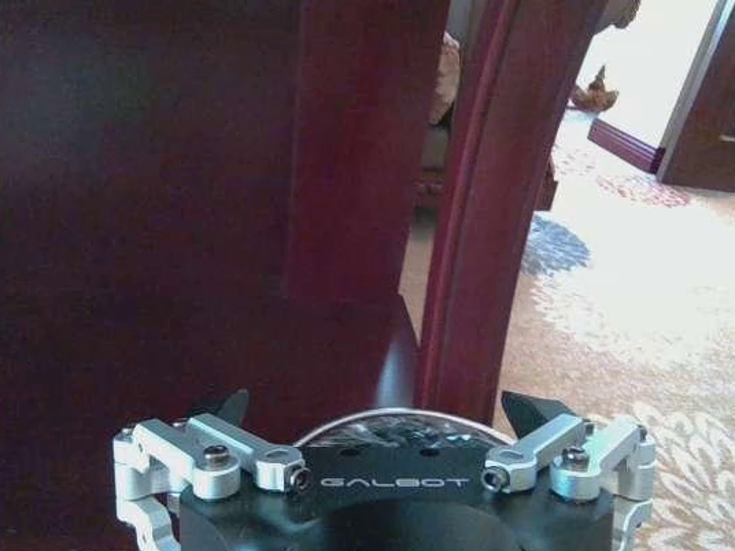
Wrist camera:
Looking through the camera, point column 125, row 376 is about 66 centimetres away.
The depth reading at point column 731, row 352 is 100 centimetres.
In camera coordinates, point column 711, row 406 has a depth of 85 centimetres.
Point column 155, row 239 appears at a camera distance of 77 centimetres.
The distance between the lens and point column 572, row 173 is 184 centimetres.
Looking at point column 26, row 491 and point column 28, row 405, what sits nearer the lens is point column 26, row 491.
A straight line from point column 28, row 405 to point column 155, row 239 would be 28 centimetres long.
